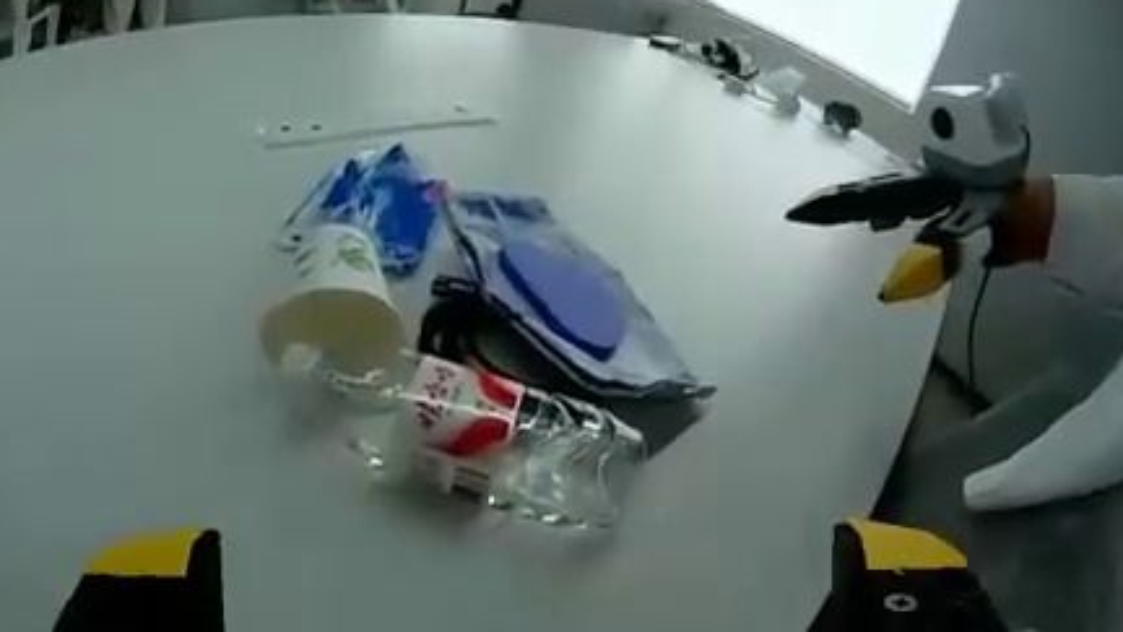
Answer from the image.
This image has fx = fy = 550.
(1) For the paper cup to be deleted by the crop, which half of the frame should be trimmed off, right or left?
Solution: Left
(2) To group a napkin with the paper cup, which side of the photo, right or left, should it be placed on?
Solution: Left
